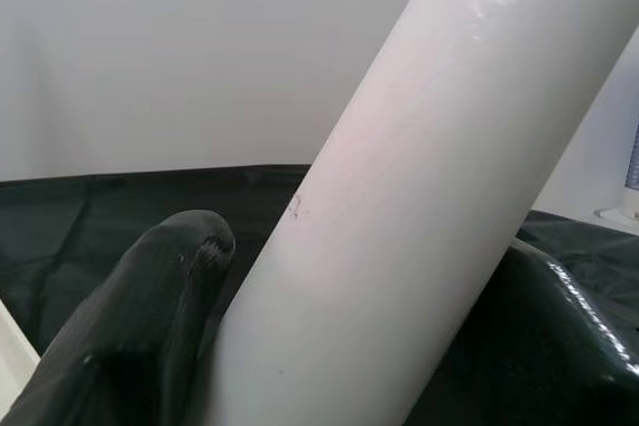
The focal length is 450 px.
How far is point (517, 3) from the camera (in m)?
0.060
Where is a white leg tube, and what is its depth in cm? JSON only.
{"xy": [409, 206], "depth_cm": 6.1}
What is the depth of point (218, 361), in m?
0.071
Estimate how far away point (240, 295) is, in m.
0.076
